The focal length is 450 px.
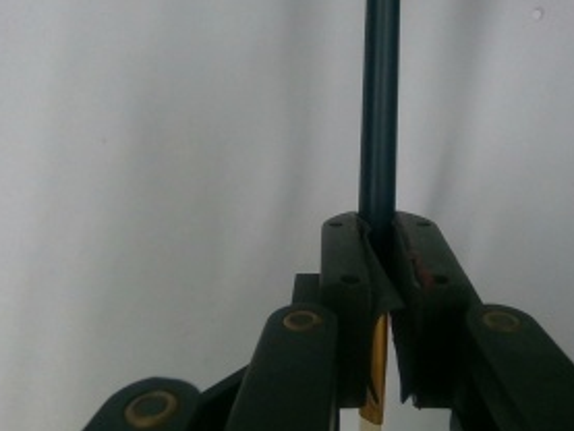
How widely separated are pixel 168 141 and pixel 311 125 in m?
0.050

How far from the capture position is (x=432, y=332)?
73 mm

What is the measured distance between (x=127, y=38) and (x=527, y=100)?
0.135 meters

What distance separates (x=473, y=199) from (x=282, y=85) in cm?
7.6

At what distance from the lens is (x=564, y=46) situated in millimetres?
140

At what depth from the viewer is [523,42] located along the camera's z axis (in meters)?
0.142

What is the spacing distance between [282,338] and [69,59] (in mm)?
136

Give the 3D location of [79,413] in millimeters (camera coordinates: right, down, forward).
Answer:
(-82, 79, 185)

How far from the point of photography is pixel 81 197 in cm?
16.8

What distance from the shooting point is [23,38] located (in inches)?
6.30

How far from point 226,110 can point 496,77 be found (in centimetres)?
9.1

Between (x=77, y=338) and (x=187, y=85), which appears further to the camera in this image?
(x=77, y=338)

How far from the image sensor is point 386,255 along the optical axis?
0.324ft

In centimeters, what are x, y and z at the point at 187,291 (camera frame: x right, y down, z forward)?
(-3.6, 2.8, 17.0)

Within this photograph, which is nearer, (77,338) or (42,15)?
(42,15)

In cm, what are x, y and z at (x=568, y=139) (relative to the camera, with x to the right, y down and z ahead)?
(9.6, -2.6, 14.5)

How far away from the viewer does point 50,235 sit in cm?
17.2

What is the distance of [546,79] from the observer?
143 mm

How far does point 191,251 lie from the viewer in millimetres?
167

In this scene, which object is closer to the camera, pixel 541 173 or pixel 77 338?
pixel 541 173

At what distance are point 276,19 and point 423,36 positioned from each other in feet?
0.159
